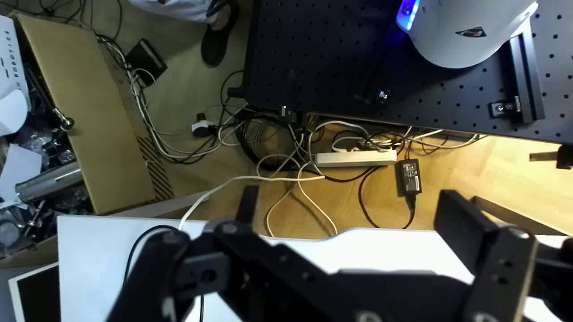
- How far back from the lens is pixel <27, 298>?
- As far as I can tell, pixel <27, 298> is 1.15 metres from the camera.
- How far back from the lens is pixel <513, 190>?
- As far as I can tell, pixel <513, 190> is 1.23 metres from the camera.
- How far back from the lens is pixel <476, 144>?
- As far as I can tell, pixel <476, 144> is 1.27 metres from the camera.
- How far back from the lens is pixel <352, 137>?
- As far as I can tell, pixel <352, 137> is 1.31 metres from the camera.
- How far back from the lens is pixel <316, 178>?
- As far as I can tell, pixel <316, 178> is 1.36 metres from the camera.
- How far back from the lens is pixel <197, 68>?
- As far as I can tell, pixel <197, 68> is 1.49 metres from the camera.
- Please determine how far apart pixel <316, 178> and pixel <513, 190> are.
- The segment joining pixel <316, 178> and pixel <513, 190> has a length of 0.74 metres.
